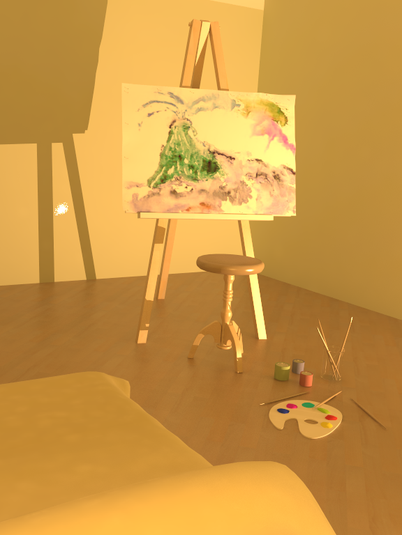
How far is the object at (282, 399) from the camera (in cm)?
283.5
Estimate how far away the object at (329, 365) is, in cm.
310.4
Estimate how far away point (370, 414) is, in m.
2.71
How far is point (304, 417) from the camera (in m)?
2.64
